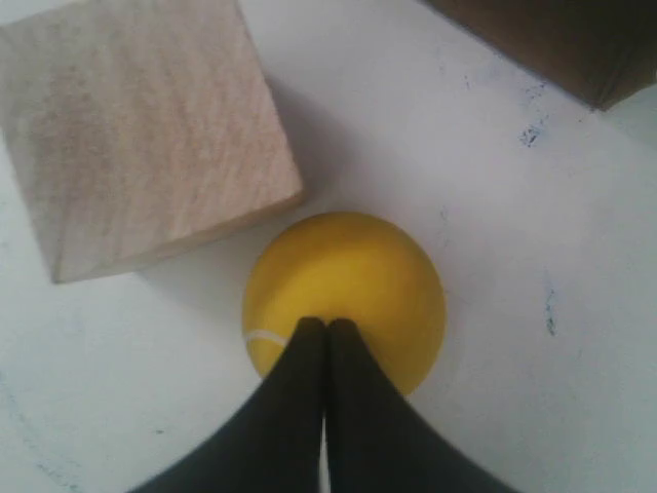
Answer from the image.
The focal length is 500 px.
nearest pick (the spot at pixel (273, 152), the spot at pixel (62, 461)): spot at pixel (273, 152)
the spot at pixel (653, 251) distance from viewpoint (cm): 18
d(the spot at pixel (273, 152), the spot at pixel (578, 215)) (cm): 12
depth to the spot at pixel (578, 215) (cm): 18
sensor-to-spot at pixel (261, 38) distance (cm): 17
the spot at pixel (327, 299) depth (from camera) (cm): 12
the spot at pixel (485, 379) depth (from camera) (cm): 17
